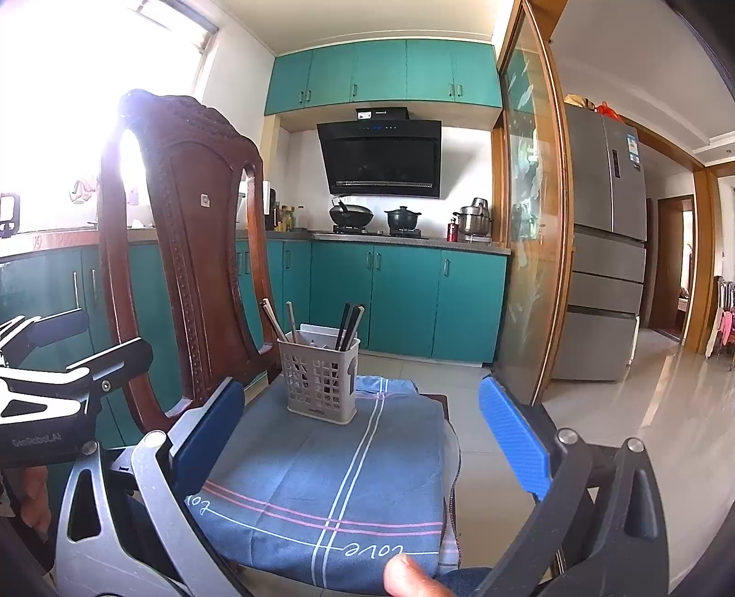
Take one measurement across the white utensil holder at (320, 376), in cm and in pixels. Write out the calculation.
Real size ≈ 18.3 cm
Edges: (314, 418), (319, 326)
Size in the image = sqrt((319 - 314)^2 + (418 - 326)^2) = 92 px
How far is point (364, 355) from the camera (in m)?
1.899
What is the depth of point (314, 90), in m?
1.713
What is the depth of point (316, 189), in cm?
226.2
